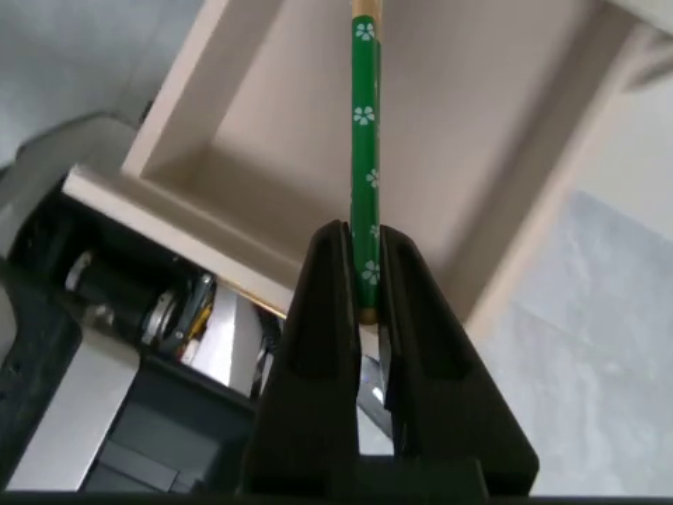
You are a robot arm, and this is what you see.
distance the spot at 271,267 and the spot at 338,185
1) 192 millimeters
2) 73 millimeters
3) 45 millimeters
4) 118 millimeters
1
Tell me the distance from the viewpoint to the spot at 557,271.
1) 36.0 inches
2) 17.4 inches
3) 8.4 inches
1
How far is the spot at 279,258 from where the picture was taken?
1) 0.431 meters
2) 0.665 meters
1
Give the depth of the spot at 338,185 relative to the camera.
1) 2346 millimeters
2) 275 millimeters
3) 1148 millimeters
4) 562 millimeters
4
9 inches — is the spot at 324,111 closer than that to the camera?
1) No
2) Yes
1
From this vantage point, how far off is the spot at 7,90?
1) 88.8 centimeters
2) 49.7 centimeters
1
